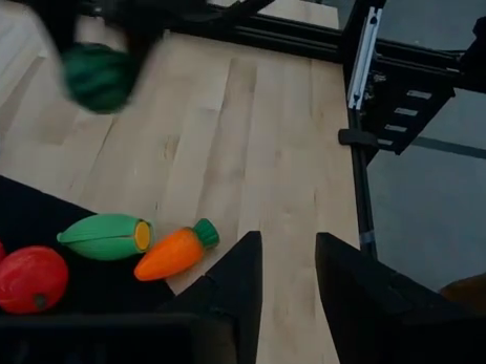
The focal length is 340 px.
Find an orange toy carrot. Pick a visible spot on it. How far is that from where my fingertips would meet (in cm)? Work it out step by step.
Where the fingertips would meet: at (291, 250), depth ~ 11.0 cm
Orange toy carrot: at (176, 252), depth ~ 34.0 cm
Ahead = object depth - fingertip depth = 34.0 - 11.0 = 23.0 cm
Right of the fingertips ~ -9.4 cm
Down from the fingertips ~ 4.2 cm
Straight-line distance = sqrt(ahead**2 + right**2 + down**2) = sqrt(23.0**2 + (-9.4)**2 + 4.2**2) = 25.2 cm
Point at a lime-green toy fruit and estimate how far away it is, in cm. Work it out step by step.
Location: (108, 236)
Edge pixels: (57, 237), (151, 237)
Apparent size = 151 - 57 = 94 px
Real size ~ 9.3 cm
Depth = focal length * real size / apparent size = 340 * 9.3 / 94 = 33.6 cm
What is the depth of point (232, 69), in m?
0.55
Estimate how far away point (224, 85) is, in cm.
53.1
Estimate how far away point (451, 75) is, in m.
0.61
